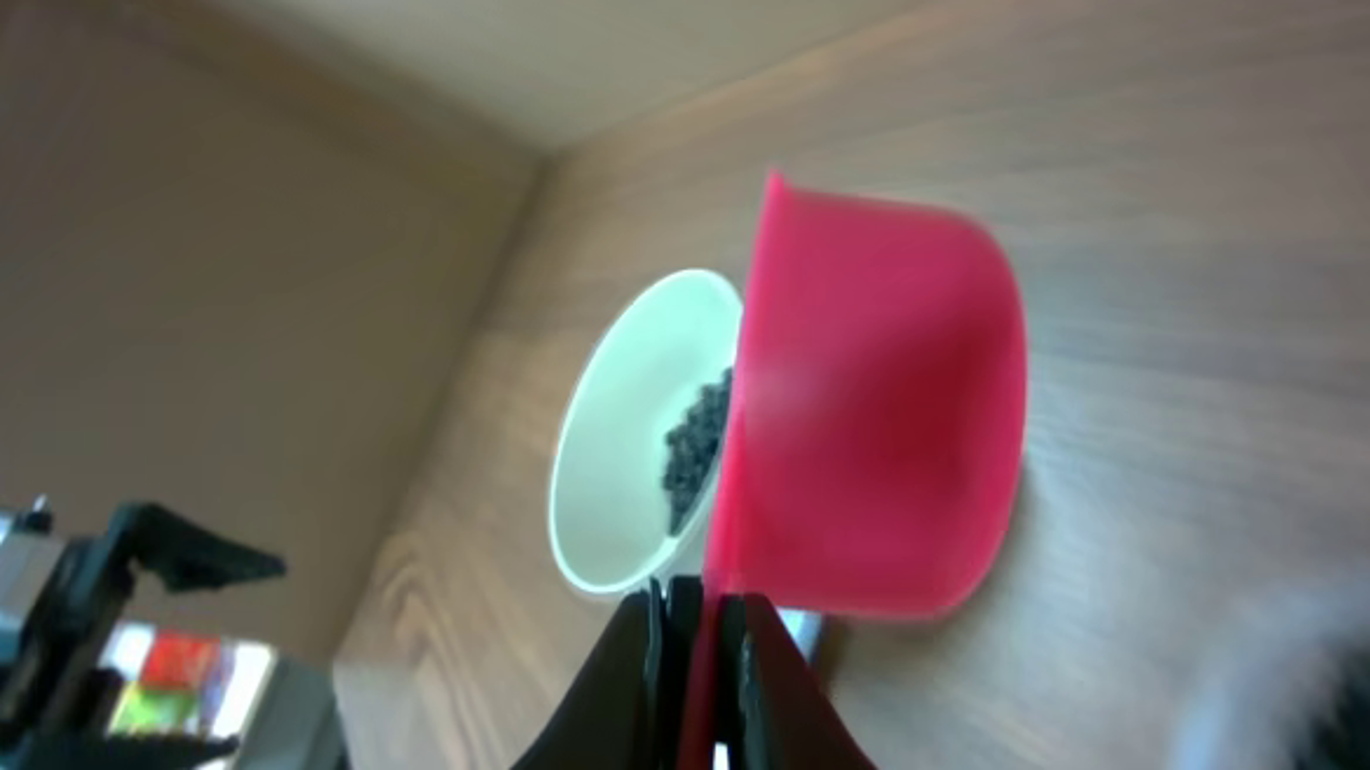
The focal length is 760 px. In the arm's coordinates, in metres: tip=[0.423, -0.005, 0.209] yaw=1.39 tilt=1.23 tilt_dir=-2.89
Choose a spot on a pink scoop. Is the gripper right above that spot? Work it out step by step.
Pink scoop: at (836, 494)
Spot straight below the gripper: (1308, 766)
Offset right in the image ≈ 0.000 m
Offset up in the image ≈ 0.026 m
Image right, in the arm's axes = (cos(yaw), sin(yaw)) = (cos(1.39), sin(1.39)) = (0.180, 0.984)
Image up, in the arm's axes = (-sin(yaw), cos(yaw)) = (-0.984, 0.180)
Move = offset right × image right + offset up × image up = 0.000 × (0.180, 0.984) + 0.026 × (-0.984, 0.180) = (-0.026, 0.005) m
Goal = tip + move = (0.423, -0.005) + (-0.026, 0.005) = (0.397, 0.000) m
Distance to move = √((-0.026)² + 0.005²) = 0.026 m
Lined up (within 0.02 m)? 0.026 ≥ 0.02, so no
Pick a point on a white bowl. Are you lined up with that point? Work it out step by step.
White bowl: at (665, 353)
Spot straight below the gripper: (1308, 766)
Offset right in the image ≈ -0.224 m
Offset up in the image ≈ 0.228 m
Image right, in the arm's axes = (cos(yaw), sin(yaw)) = (cos(1.39), sin(1.39)) = (0.180, 0.984)
Image up, in the arm's axes = (-sin(yaw), cos(yaw)) = (-0.984, 0.180)
Move = offset right × image right + offset up × image up = -0.224 × (0.180, 0.984) + 0.228 × (-0.984, 0.180) = (-0.265, -0.179) m
Goal = tip + move = (0.423, -0.005) + (-0.265, -0.179) = (0.158, -0.184) m
Distance to move = √((-0.265)² + (-0.179)²) = 0.320 m
Lined up (within 0.02 m)? 0.320 ≥ 0.02, so no
